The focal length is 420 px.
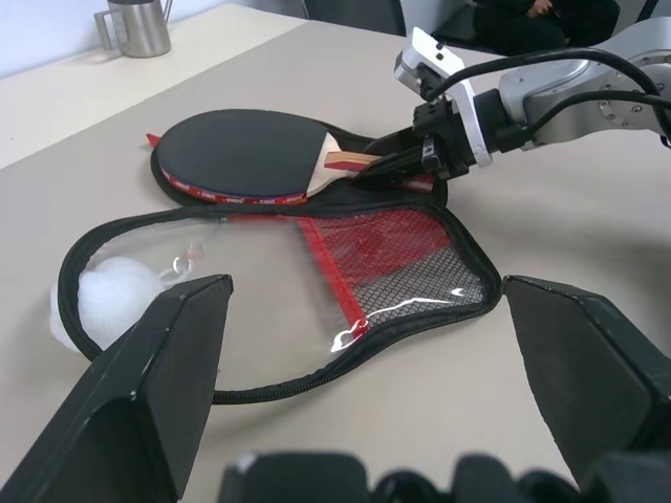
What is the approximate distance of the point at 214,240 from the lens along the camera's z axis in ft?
1.094

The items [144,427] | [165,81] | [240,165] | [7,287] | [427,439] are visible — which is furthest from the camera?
[165,81]

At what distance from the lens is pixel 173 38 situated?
72.9 centimetres

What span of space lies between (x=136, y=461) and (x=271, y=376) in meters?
0.190

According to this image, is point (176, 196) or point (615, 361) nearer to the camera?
point (615, 361)

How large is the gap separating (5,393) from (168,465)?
237 mm

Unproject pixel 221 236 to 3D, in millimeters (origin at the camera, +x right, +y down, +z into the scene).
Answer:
(-96, -13, 338)

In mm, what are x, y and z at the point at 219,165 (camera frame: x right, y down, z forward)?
(-112, -81, 387)

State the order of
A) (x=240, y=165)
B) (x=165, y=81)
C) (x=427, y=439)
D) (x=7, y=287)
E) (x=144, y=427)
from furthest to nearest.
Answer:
(x=165, y=81)
(x=240, y=165)
(x=7, y=287)
(x=427, y=439)
(x=144, y=427)

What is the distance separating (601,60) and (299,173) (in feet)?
0.785

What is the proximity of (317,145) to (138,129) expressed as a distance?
214mm

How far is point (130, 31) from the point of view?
0.644m

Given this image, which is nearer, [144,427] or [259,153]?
[144,427]

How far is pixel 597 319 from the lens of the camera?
0.071 m

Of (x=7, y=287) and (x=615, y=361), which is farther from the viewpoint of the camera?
(x=7, y=287)

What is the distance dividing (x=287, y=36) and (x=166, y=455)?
803 mm

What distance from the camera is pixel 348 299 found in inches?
11.17

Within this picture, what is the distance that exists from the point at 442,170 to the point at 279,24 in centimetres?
63.7

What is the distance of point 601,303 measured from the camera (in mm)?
75

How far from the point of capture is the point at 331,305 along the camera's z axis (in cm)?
28.8

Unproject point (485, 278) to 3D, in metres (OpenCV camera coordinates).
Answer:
(0.105, 0.019, 0.302)

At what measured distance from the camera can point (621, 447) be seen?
0.064m

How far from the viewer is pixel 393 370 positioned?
255mm
